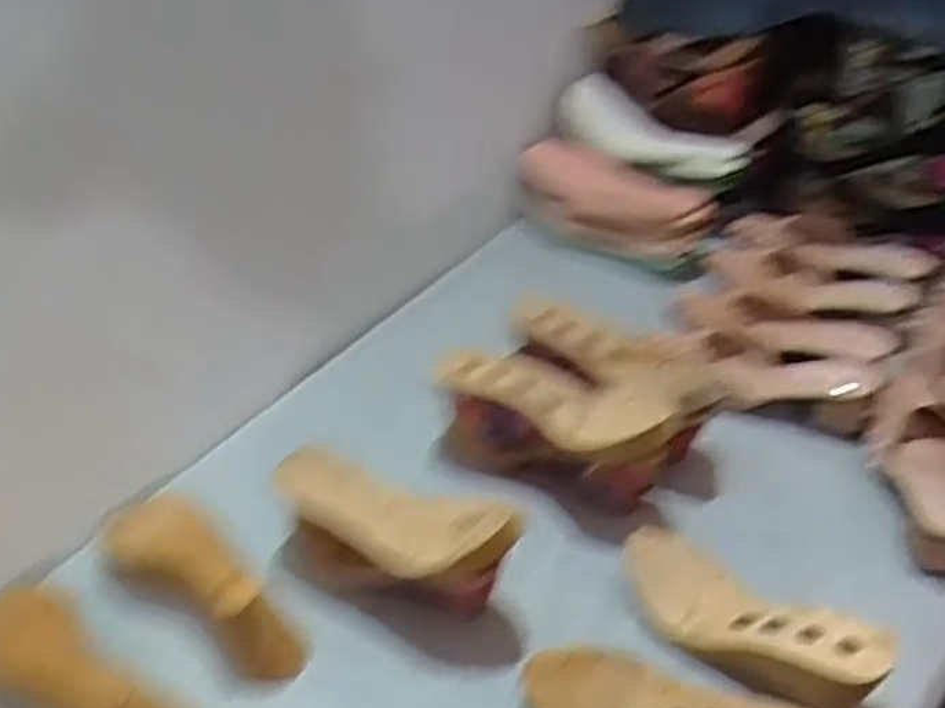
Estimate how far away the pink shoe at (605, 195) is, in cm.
111.6
